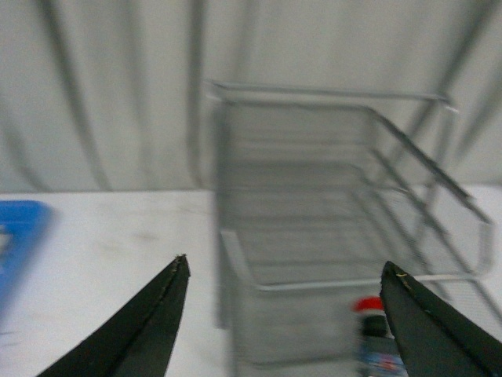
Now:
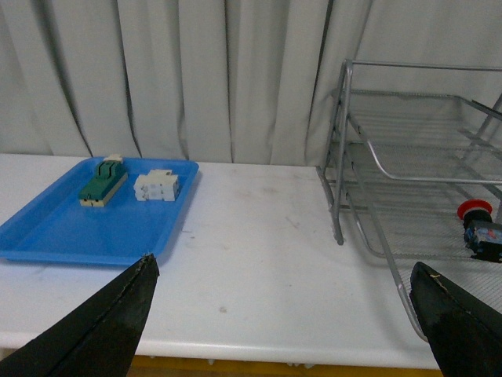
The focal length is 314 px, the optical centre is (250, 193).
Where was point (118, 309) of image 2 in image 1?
on the gripper
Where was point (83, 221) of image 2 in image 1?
out of view
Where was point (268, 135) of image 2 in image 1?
[143, 158]
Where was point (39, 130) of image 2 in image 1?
out of view
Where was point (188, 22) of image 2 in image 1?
out of view
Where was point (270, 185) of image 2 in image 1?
[145, 228]
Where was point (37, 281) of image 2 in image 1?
out of view
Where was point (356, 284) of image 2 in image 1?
out of view
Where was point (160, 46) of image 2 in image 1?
out of view
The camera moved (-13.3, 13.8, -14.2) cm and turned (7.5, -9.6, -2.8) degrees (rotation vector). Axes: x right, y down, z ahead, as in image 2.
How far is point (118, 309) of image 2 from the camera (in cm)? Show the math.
Match in image 1: it moves with the camera, so can't triangulate
Estimated depth: about 7.7 cm
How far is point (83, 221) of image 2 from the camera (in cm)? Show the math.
Match in image 1: out of view, so can't triangulate
Estimated depth: about 54.7 cm
